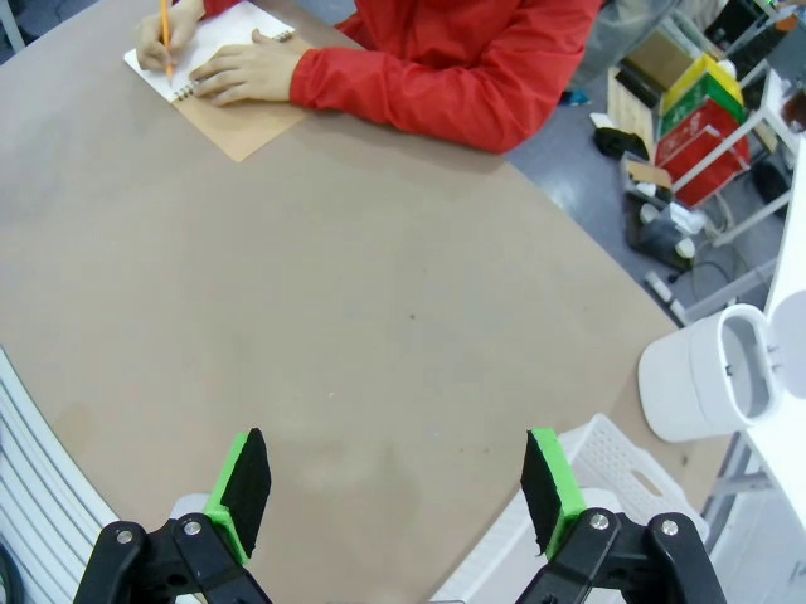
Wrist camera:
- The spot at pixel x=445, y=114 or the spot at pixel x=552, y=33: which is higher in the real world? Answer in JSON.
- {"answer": "spot at pixel x=552, y=33"}
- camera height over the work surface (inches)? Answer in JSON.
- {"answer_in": 16.6}
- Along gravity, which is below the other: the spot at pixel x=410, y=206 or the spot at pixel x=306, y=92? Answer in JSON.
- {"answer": "spot at pixel x=410, y=206"}
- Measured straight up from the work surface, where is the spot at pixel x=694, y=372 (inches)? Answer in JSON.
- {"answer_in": 3.9}
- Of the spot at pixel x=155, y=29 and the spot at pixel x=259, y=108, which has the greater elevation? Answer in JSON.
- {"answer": "spot at pixel x=155, y=29"}
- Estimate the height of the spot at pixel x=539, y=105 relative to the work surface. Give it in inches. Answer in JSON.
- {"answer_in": 3.1}
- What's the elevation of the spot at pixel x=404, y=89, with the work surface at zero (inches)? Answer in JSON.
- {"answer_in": 2.4}
